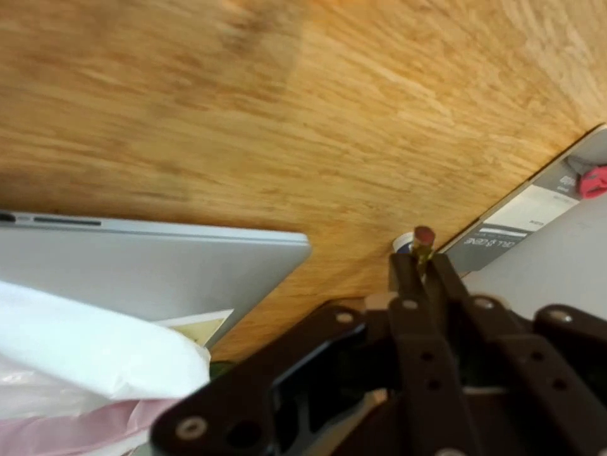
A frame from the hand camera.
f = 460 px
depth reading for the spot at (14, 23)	14.0 cm
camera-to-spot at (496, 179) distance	35.8 cm
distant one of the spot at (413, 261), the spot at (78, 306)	the spot at (78, 306)
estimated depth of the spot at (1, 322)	21.6 cm
